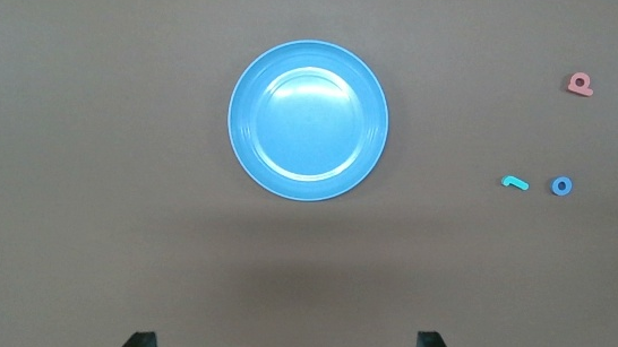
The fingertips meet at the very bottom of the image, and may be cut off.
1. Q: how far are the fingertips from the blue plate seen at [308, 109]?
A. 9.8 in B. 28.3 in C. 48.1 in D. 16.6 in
D.
